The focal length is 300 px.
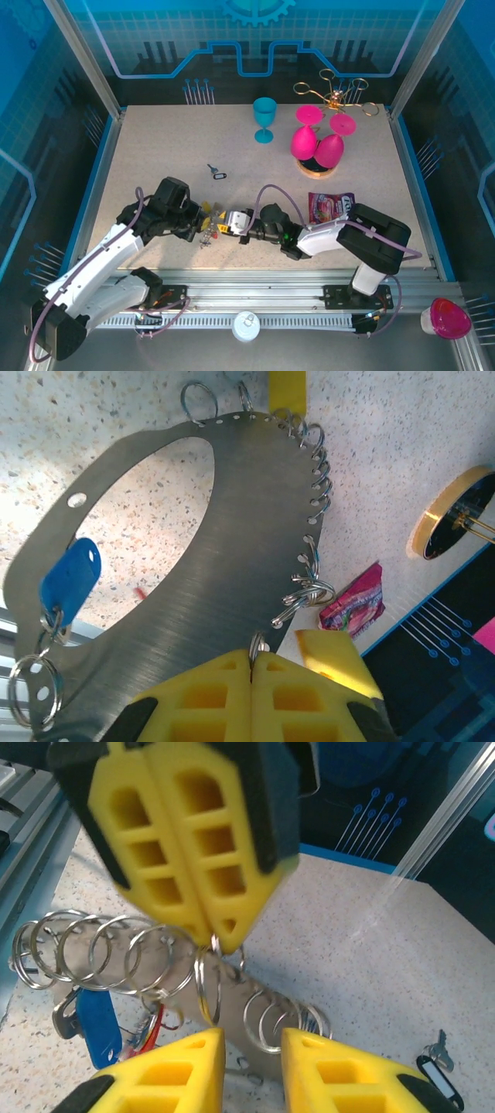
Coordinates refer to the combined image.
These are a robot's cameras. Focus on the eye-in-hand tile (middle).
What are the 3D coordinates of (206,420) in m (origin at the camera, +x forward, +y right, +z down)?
(0.178, -0.025, -0.081)

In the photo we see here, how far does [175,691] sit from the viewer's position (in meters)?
0.067

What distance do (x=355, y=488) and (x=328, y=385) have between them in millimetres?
117

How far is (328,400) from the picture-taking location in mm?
217

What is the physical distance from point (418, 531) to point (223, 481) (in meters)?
0.363

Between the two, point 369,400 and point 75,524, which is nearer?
point 75,524

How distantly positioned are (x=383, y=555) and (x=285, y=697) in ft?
1.346

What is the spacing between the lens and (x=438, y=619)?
746 millimetres

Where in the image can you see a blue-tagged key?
(70, 579)

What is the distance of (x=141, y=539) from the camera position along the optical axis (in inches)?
8.00

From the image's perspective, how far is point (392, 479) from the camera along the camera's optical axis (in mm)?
325

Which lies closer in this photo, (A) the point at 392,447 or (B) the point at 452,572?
(A) the point at 392,447

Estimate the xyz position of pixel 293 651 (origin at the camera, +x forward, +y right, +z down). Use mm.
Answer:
(469, 73, 148)

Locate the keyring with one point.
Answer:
(322, 469)

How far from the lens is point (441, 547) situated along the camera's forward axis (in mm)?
488

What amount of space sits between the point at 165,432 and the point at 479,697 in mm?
815

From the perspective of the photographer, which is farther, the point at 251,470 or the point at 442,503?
the point at 442,503

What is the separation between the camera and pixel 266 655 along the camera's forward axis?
84 mm

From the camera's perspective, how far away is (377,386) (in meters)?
0.233
